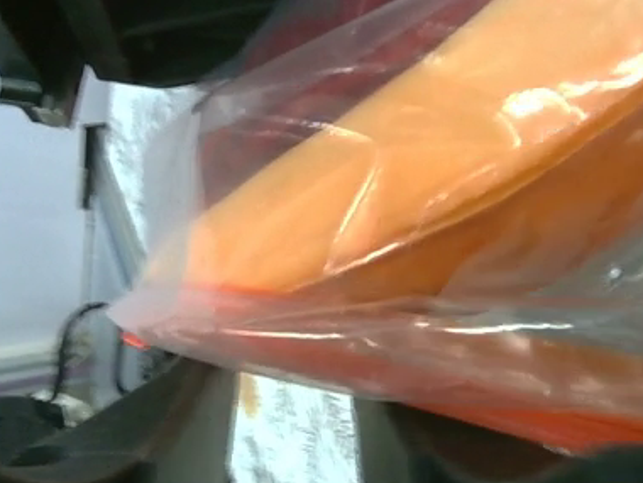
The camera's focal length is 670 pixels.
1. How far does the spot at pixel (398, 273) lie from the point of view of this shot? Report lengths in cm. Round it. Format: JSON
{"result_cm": 9}
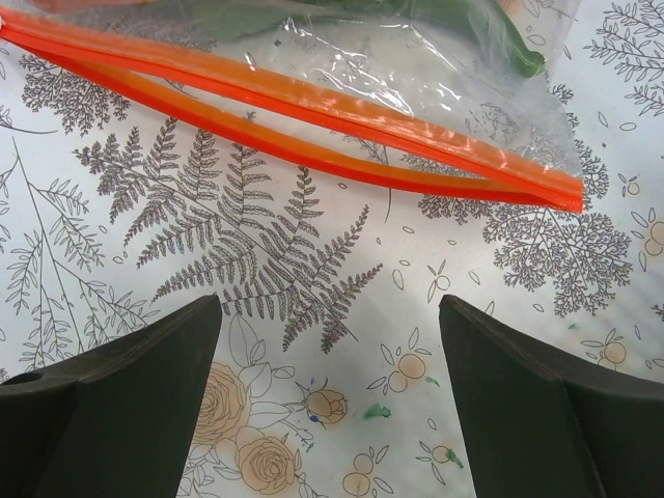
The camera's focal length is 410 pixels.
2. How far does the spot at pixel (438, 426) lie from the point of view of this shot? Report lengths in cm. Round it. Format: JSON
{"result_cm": 19}
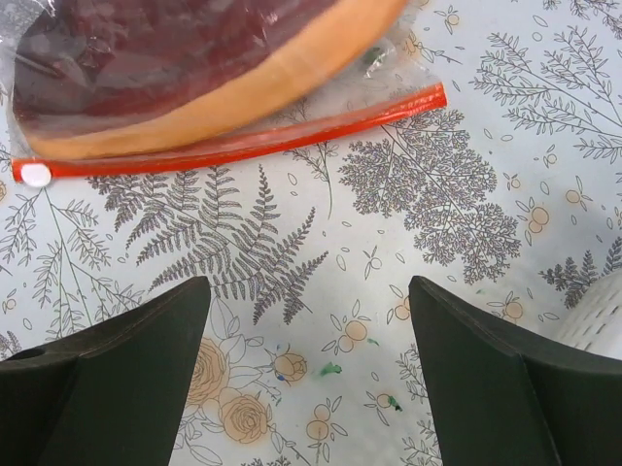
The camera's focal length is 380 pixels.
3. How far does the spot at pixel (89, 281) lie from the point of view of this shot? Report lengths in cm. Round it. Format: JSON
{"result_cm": 23}
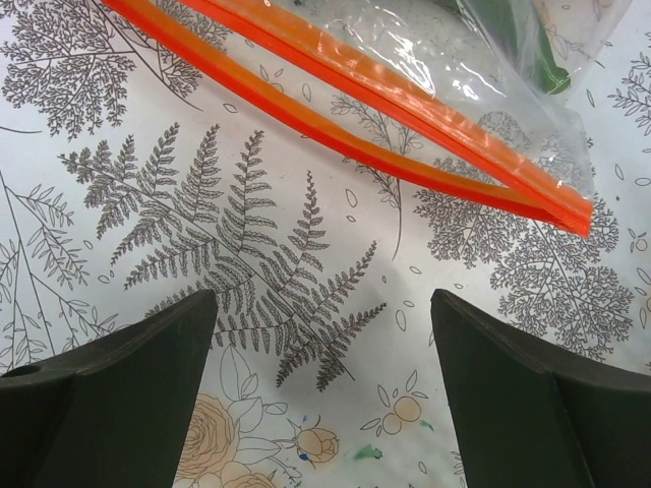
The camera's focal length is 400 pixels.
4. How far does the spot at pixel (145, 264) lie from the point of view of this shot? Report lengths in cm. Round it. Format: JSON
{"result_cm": 18}
